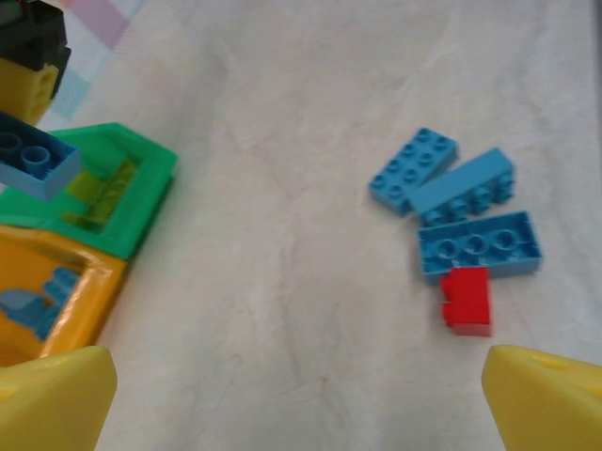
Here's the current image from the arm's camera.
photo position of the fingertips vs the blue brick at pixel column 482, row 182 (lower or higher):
Lower
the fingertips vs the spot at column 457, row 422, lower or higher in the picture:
Higher
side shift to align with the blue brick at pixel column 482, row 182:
Right: 11cm
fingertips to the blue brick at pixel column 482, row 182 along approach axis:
15cm
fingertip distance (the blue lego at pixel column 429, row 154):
21cm
